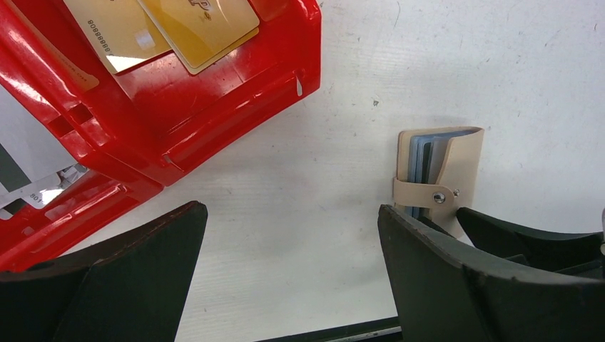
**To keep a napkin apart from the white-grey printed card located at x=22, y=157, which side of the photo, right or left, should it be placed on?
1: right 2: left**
1

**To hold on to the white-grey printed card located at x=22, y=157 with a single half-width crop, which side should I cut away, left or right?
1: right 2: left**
1

